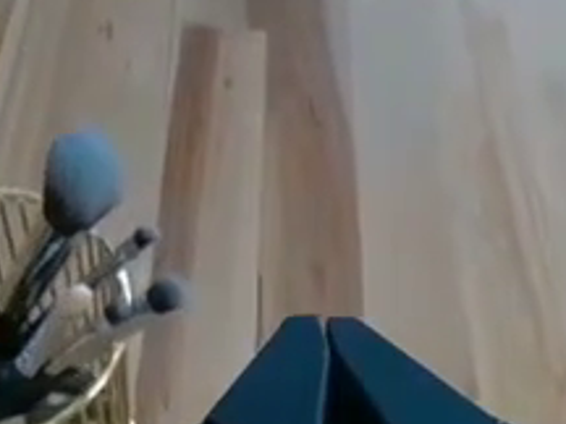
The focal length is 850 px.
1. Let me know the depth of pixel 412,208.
Seen from the camera, pixel 412,208 lies at a depth of 38.5 cm.
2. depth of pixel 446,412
Pixel 446,412 has a depth from the camera of 7.8 cm.
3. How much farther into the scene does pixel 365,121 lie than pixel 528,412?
Seen from the camera, pixel 365,121 lies further off than pixel 528,412 by about 8.4 cm.
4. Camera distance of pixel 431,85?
In this image, the depth of pixel 431,85 is roughly 43.6 cm.
